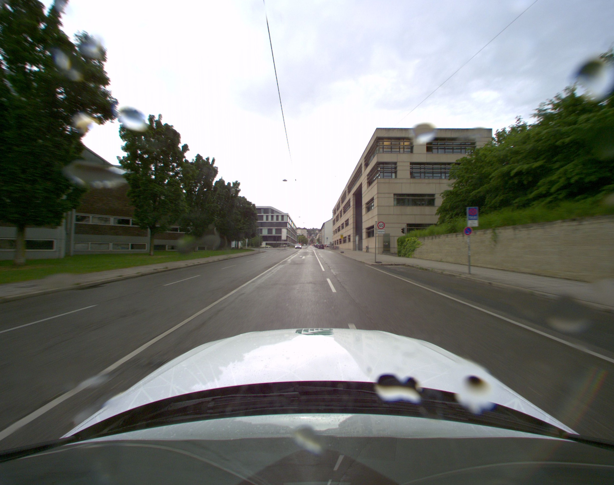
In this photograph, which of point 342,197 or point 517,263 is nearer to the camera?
point 517,263

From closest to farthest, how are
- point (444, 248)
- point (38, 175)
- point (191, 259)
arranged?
point (38, 175), point (444, 248), point (191, 259)

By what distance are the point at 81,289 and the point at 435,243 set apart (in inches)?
831

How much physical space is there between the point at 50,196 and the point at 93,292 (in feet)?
33.6

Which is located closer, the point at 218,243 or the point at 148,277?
the point at 148,277

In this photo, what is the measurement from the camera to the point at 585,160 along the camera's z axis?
10659 mm

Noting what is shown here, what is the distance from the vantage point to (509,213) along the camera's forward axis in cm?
1205

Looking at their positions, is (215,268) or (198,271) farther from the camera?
(215,268)

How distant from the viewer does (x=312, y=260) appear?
2030cm

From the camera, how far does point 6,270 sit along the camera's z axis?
11330mm

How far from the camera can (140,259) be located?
18.2 meters

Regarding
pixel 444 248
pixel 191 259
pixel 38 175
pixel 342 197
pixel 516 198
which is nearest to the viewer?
pixel 38 175

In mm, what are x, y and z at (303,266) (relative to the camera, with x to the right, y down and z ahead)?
(-555, 1656, 15422)

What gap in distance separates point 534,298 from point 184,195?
3100 cm

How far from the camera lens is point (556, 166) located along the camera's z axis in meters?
11.9

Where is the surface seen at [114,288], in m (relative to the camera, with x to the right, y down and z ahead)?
(-7.05, 1.69, 8.23)

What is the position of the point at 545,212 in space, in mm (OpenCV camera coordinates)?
(10594, -1270, 10407)

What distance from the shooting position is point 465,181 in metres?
19.4

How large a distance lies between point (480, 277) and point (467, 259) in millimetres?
5673

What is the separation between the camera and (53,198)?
13.2 metres

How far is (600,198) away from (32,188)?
2713 centimetres

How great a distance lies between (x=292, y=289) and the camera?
7367 mm

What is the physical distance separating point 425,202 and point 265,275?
1155 inches
